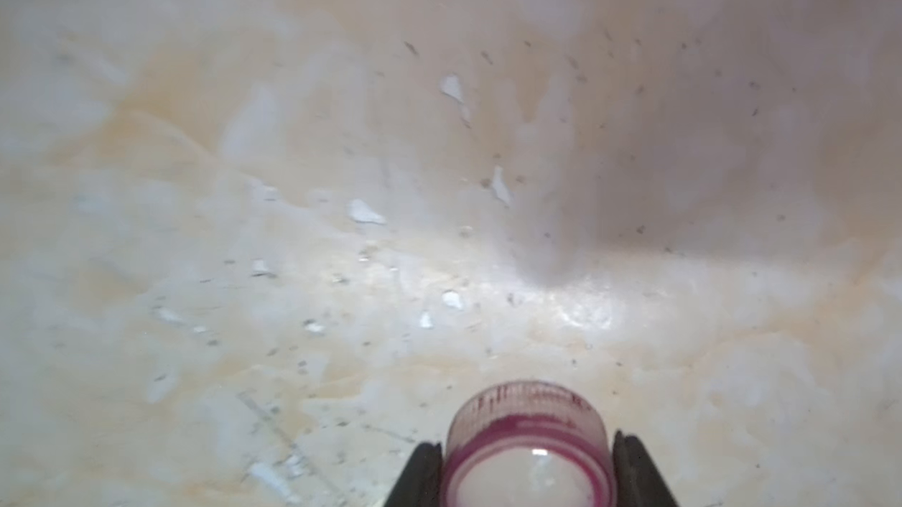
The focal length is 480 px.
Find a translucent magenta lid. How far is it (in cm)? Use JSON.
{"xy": [526, 452], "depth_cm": 8.4}
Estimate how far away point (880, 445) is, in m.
0.145
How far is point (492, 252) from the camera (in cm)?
13.9
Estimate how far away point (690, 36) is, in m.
0.119
